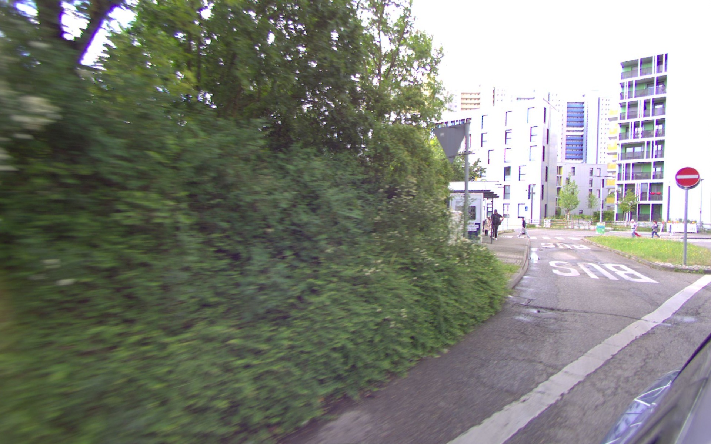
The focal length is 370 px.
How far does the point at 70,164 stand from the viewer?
92.2 inches

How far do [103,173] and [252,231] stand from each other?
1596 mm

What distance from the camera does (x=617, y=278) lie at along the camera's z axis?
920 centimetres

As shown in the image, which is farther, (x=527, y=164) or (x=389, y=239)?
(x=527, y=164)

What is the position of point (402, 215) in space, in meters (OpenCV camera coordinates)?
(0.70, -0.03, 4.98)

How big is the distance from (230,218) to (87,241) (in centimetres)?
128

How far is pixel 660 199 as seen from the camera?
49679 mm

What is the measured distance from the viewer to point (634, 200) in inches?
2027

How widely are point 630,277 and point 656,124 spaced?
56.9 meters

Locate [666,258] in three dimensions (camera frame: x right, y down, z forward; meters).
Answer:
(10.51, 1.31, 12.24)

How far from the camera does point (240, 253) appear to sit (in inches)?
137

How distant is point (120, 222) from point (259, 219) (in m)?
1.92

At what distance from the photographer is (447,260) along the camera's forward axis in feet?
17.0

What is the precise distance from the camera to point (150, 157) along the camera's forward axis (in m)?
3.12

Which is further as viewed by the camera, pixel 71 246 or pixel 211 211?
pixel 211 211

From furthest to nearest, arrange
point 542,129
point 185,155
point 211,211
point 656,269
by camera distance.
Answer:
point 542,129, point 656,269, point 211,211, point 185,155

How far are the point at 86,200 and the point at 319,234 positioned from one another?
6.66 feet

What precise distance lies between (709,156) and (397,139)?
2359 inches

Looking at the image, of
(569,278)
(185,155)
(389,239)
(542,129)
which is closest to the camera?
(185,155)

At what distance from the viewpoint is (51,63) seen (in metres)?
2.11

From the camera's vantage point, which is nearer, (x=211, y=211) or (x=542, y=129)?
(x=211, y=211)

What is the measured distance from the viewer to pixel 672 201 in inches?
1825

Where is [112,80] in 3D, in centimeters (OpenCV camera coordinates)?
(-142, -78, 218)
